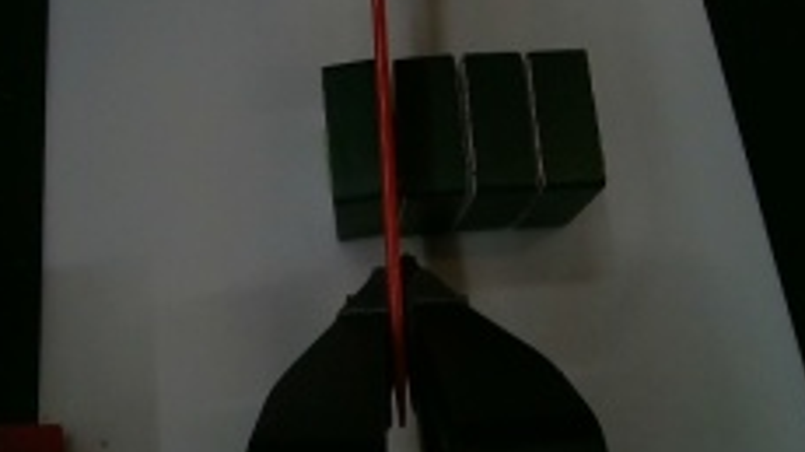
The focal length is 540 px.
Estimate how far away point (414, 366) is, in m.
0.12
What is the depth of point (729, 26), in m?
0.20
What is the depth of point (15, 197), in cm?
18.3
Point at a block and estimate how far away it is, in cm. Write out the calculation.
Location: (495, 89)
Edges: (472, 141), (535, 142)
Size in the image = √((535 − 472)² + (142 − 141)²) = 63 px
True size ≈ 1.8 cm
Depth = focal length × true size / size in the image = 540 × 1.8 / 63 = 15.4 cm
